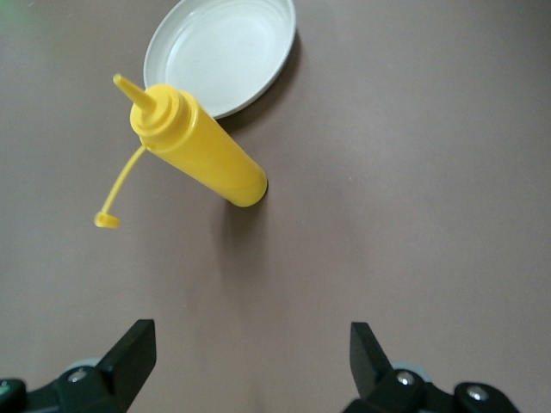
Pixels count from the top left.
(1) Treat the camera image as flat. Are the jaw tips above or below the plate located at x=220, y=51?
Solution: Below.
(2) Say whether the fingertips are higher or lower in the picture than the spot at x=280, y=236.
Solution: Lower.
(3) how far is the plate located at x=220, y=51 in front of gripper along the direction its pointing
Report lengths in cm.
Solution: 26.7 cm.
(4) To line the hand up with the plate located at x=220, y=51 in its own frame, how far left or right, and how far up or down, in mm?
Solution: Left by 56 mm / up by 221 mm.
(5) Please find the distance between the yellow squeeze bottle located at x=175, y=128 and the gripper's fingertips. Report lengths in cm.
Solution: 13.1 cm.
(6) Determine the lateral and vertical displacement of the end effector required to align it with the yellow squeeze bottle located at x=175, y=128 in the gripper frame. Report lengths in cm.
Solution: Left by 5.3 cm / up by 10.4 cm.
